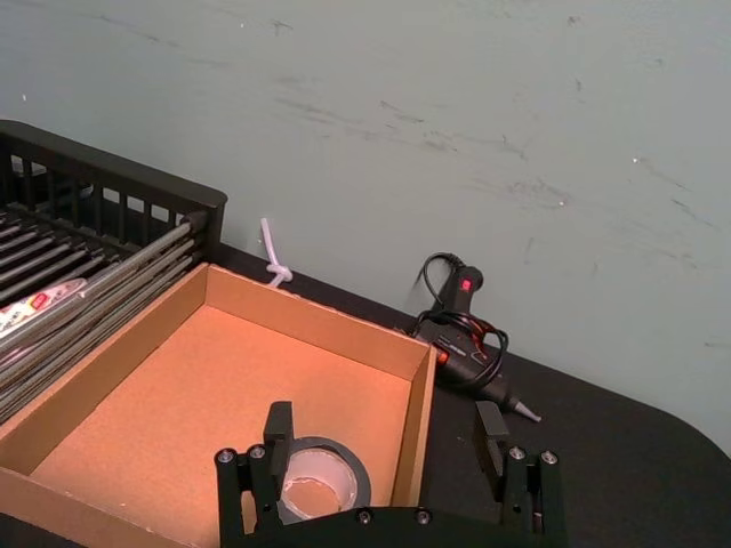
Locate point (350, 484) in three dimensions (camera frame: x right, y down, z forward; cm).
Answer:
(-1.0, 11.4, 25.1)

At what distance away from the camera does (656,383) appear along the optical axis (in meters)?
0.44

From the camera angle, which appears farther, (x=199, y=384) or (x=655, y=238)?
(x=655, y=238)

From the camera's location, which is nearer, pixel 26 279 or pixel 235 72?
pixel 26 279

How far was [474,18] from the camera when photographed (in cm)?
34.3

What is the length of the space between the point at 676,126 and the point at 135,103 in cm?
48.2

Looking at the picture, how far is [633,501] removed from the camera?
324 millimetres

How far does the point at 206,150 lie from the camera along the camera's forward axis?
1.459ft

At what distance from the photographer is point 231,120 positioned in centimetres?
42.4

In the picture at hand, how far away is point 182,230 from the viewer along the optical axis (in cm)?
32.5

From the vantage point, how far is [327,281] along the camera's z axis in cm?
47.5

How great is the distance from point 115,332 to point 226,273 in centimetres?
10.7

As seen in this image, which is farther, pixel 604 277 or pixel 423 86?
pixel 604 277

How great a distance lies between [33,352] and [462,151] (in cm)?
33.1

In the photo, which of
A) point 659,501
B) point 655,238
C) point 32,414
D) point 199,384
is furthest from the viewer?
point 655,238

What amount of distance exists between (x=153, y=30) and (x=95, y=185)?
0.16m

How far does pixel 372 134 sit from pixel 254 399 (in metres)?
0.24

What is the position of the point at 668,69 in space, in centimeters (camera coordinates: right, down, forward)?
(22.1, -15.6, 32.8)

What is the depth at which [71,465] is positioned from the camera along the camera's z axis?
23.9 centimetres

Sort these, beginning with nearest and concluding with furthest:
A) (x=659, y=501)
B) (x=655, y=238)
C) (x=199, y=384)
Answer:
(x=199, y=384)
(x=659, y=501)
(x=655, y=238)

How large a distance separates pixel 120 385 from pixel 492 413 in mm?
241

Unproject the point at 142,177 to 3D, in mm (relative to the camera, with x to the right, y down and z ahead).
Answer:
(-183, -84, 363)

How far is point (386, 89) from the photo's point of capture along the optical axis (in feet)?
1.25
